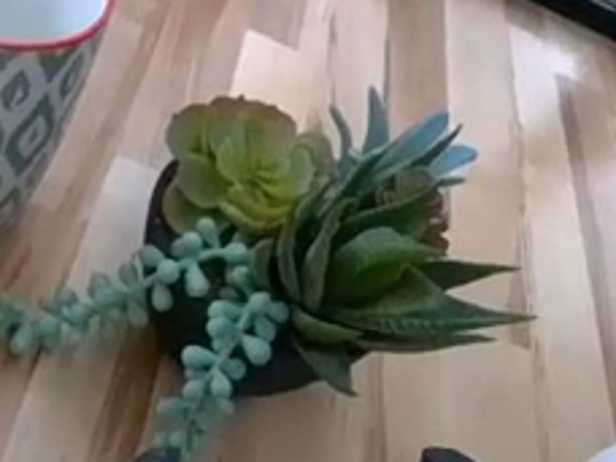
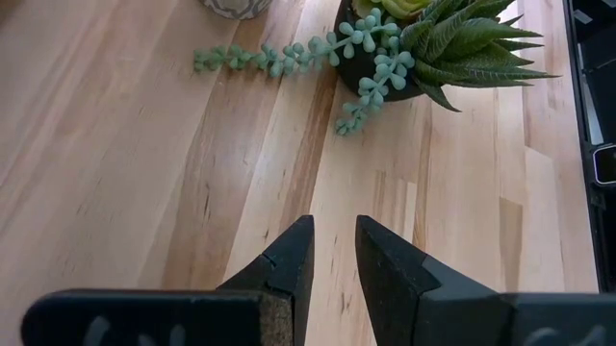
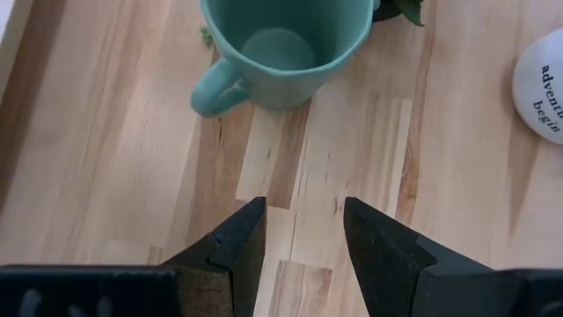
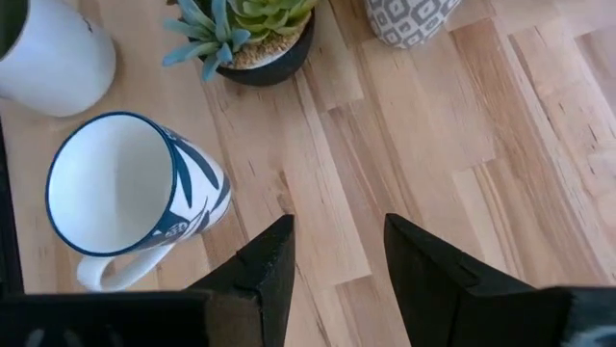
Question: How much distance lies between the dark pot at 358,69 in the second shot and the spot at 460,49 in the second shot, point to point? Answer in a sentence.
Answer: The real-world distance between the dark pot at 358,69 in the second shot and the spot at 460,49 in the second shot is approximately 6.6cm.

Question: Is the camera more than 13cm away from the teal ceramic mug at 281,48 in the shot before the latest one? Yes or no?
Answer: Yes

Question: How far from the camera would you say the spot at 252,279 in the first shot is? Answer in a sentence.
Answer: Along the camera's viewing axis, the spot at 252,279 in the first shot is 28.5cm out.

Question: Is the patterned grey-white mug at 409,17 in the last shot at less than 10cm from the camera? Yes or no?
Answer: No

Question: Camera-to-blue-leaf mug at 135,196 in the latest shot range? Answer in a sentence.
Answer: The blue-leaf mug at 135,196 in the latest shot lies at roughly 21.9cm from the camera.

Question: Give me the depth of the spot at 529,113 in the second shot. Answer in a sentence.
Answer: Along the camera's viewing axis, the spot at 529,113 in the second shot is 34.8cm out.

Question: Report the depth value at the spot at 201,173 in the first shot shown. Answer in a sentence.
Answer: The spot at 201,173 in the first shot shown sits 30.6cm from the camera.

